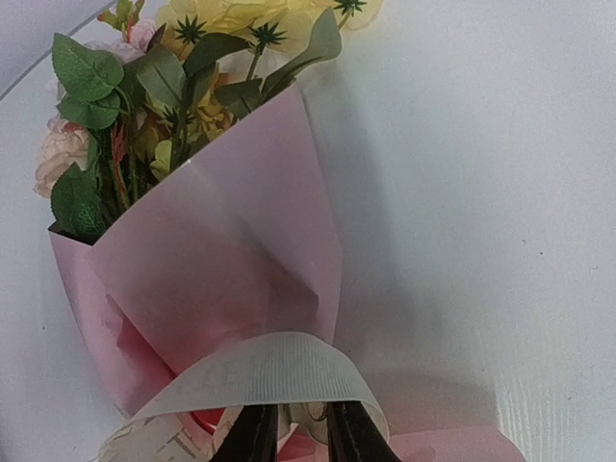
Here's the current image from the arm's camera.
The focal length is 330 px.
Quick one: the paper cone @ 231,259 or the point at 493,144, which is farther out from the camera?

point at 493,144

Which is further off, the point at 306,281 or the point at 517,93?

point at 517,93

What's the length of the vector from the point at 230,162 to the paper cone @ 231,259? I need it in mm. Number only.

28

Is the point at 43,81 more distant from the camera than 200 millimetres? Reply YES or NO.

YES

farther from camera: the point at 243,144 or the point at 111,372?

point at 111,372

